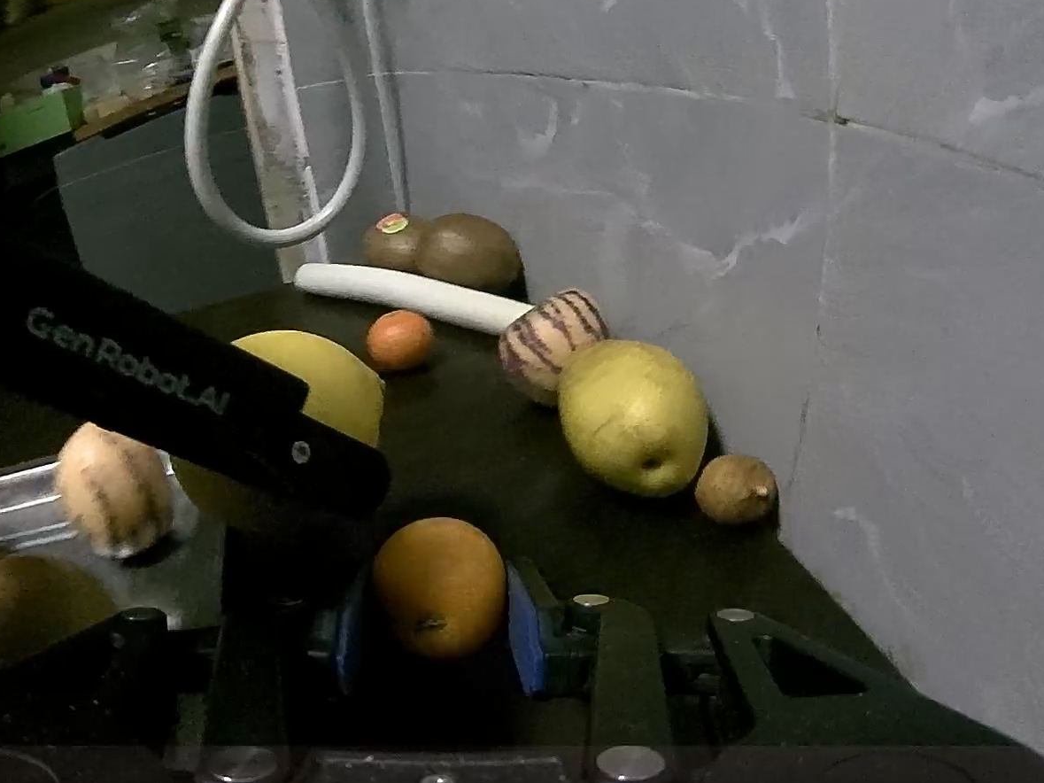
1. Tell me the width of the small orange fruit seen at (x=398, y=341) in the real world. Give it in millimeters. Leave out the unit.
35
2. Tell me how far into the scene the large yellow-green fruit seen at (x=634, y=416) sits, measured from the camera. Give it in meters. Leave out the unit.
0.214
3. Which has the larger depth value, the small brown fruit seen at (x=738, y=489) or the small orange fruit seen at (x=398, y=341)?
small orange fruit
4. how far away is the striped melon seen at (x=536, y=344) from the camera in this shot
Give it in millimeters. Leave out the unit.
278
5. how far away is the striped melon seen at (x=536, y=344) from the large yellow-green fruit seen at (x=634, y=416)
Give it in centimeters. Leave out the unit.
7.4
